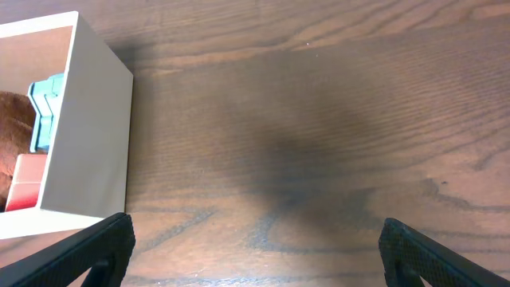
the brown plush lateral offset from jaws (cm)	left 22.5
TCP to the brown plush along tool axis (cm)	16.0
